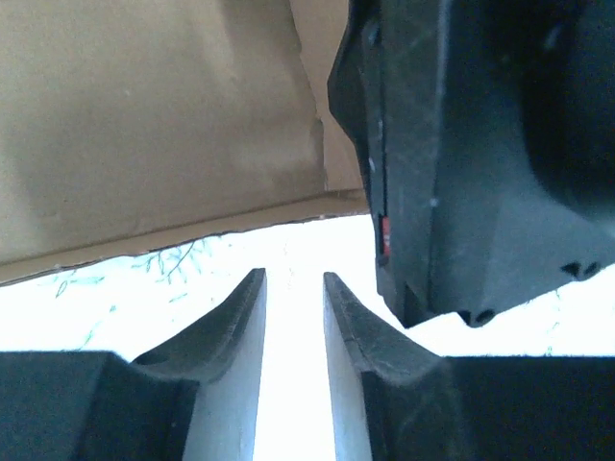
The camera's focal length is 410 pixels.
**Report the depth difference of pixel (111, 189) with respect to pixel (129, 429). Report lengths in centimeters. Leave out the unit.**
11.3

**Report the depth difference of pixel (339, 268) with respect to pixel (157, 49). Report lengths in centimeters. Leave out the unit.**
2.5

**Report the depth difference of the paper box at (101, 125) with respect to pixel (476, 284). Report lengths in centimeters. Leave out the unit.**
9.3

**How far from the paper box at (101, 125) is pixel (157, 49) (centimeters)? Leave out the unit.**
3.6

